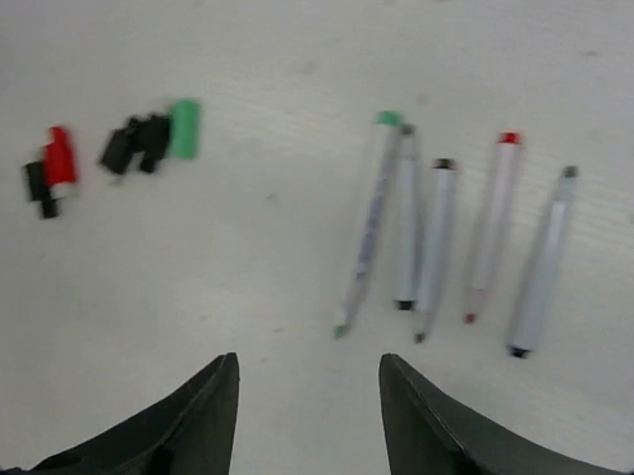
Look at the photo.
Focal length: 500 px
what depth is pixel (x=214, y=268) at
No need to be exact.
Answer: Roughly 27 cm.
I'd like to know which is nearer the camera: pixel (x=559, y=342) or pixel (x=306, y=452).
Answer: The closer one is pixel (x=559, y=342).
Could you estimate how far pixel (x=536, y=27) is from the camera? No need to be exact.
Answer: It's about 23 cm away.
Please compare pixel (x=164, y=95) and pixel (x=453, y=308) and say which is nearer to the camera.
Answer: It looks like pixel (x=453, y=308) is nearer.
I want to know how far pixel (x=385, y=95) is from the camera. No need to be exact.
Answer: I'd estimate 25 cm.
